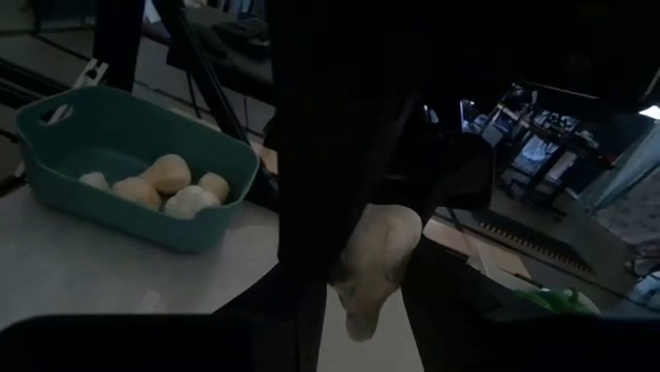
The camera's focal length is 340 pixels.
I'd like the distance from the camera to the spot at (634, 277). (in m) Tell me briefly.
Roughly 3.296 meters.
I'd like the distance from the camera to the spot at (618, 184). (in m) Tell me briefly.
Roughly 3.722 meters.
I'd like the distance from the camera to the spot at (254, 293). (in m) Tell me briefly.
Roughly 0.066 meters.
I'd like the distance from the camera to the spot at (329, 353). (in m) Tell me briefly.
Roughly 0.324 meters.
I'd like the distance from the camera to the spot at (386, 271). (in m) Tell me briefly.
Roughly 0.091 meters.
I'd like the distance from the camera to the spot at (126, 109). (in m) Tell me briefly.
Roughly 0.387 meters.
